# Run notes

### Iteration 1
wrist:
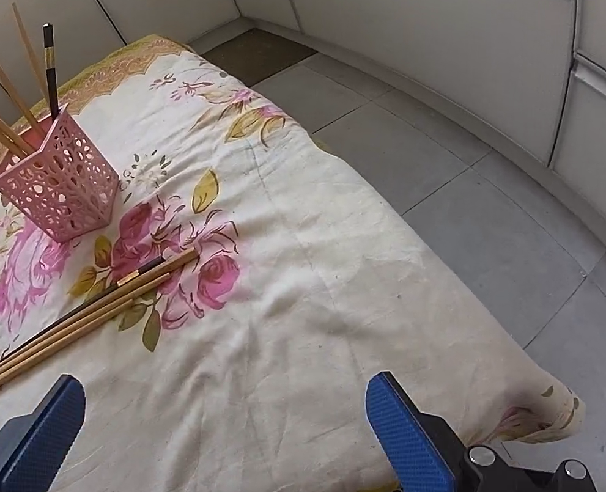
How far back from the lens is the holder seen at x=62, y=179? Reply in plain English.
It's about 10.3 inches away.

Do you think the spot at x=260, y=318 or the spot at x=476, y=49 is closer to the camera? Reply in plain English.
The spot at x=260, y=318 sits closer.

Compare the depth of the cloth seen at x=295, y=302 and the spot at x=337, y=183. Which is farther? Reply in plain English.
The spot at x=337, y=183 is the more distant one.

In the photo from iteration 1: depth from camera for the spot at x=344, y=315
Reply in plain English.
Its depth is about 8.2 inches.

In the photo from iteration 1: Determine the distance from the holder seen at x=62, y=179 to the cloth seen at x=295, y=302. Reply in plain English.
Around 8.4 inches, point to point.


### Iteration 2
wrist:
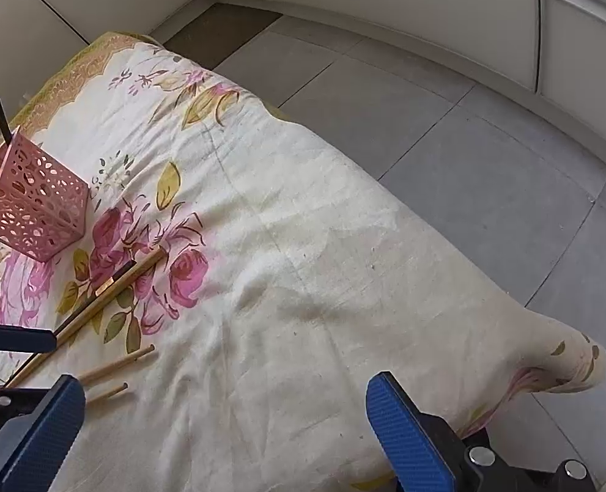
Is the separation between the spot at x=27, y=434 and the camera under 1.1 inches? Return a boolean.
False

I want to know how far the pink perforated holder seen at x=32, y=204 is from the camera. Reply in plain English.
That's 9.8 inches.

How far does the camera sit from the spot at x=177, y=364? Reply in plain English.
Maybe 8.1 inches.


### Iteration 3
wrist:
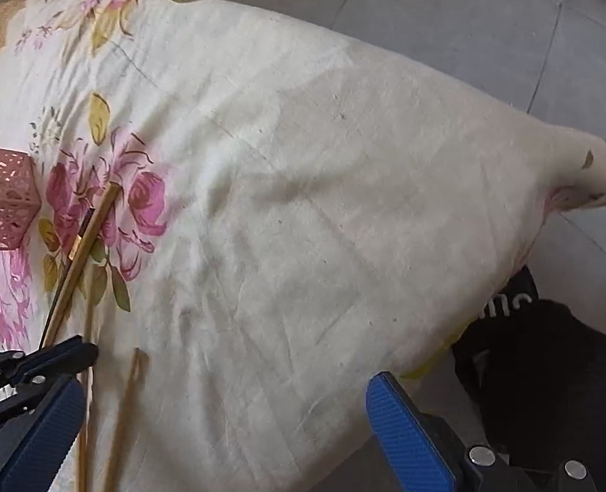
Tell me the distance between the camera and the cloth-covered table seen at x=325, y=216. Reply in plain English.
About 6.0 inches from the camera.

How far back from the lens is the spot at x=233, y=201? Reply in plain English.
Roughly 6.8 inches from the viewpoint.

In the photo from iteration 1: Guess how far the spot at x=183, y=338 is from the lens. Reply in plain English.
Roughly 8.9 inches.

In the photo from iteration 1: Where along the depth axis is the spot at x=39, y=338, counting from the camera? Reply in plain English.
Estimated at 9.7 inches.


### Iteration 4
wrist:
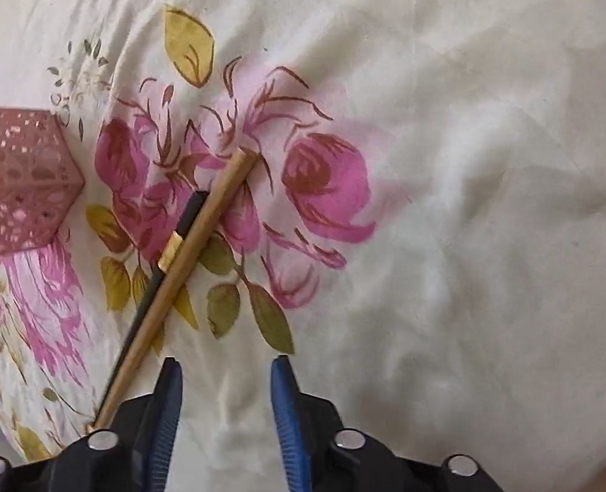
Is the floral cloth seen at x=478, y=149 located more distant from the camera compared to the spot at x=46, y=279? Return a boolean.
False

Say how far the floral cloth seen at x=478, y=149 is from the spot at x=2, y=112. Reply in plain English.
It's about 9.3 inches.

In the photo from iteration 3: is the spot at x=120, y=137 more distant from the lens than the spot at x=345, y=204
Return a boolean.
True

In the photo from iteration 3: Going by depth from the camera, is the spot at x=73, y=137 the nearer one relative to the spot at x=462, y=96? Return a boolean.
False

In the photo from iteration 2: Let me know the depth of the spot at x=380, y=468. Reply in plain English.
Roughly 5.8 inches.

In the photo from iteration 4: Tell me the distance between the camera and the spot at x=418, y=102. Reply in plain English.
That's 4.4 inches.

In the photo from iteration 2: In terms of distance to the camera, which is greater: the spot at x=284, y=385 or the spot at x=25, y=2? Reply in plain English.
The spot at x=25, y=2 lies farther out.

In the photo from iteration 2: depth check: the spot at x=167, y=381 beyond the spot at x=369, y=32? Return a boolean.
False

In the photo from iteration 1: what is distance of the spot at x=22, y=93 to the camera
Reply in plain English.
I'd estimate 34.9 inches.

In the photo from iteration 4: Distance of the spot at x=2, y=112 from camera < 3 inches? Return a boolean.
False

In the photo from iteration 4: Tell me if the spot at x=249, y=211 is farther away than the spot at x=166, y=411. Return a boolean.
True

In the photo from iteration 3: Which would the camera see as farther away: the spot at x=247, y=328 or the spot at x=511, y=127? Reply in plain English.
The spot at x=247, y=328.

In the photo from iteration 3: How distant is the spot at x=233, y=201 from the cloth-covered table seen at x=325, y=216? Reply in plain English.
About 1.8 inches.

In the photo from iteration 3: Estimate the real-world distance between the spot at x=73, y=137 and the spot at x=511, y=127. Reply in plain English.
They're about 10.9 inches apart.

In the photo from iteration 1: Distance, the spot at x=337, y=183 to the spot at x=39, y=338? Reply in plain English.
10.5 inches

